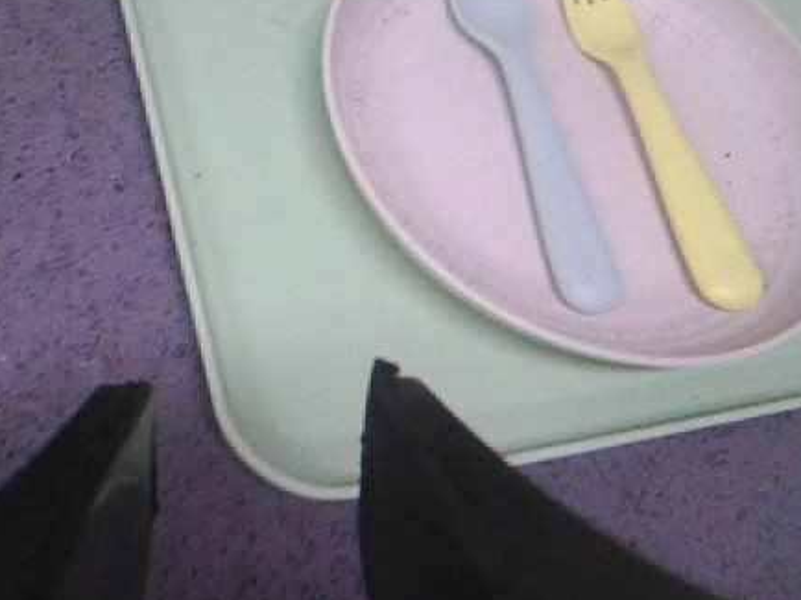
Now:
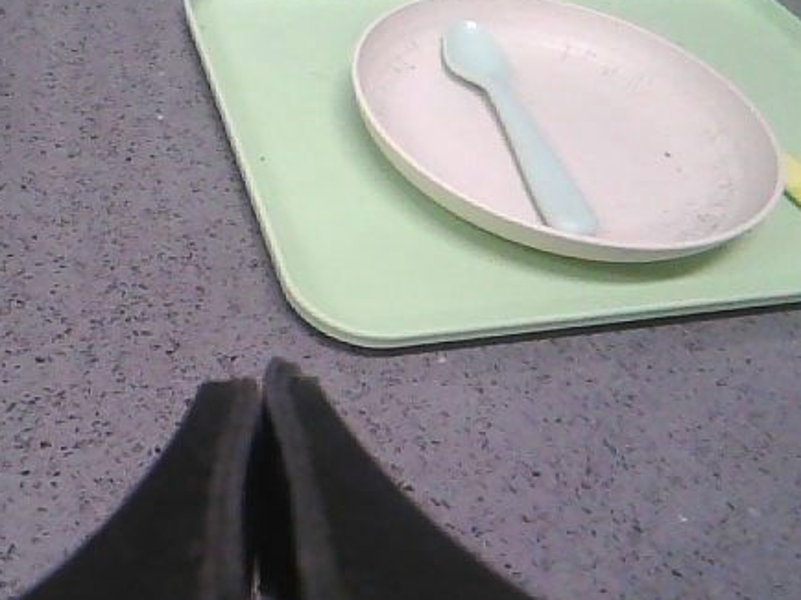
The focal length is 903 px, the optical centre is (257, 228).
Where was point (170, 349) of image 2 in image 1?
hidden
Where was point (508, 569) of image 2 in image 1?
out of view
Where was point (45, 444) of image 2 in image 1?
out of view
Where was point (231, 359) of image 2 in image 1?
hidden
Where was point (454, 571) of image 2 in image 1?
on the gripper
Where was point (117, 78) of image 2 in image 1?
[7, 29]
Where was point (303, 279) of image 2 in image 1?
[242, 379]
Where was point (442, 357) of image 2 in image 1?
hidden
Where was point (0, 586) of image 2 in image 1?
out of view
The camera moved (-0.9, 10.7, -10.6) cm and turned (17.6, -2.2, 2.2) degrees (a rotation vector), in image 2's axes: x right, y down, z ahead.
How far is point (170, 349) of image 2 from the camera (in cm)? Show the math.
In image 1: hidden, so can't triangulate
Estimated depth ~ 32.2 cm
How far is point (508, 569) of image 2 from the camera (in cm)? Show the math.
In image 1: out of view, so can't triangulate
Estimated depth ~ 27.8 cm
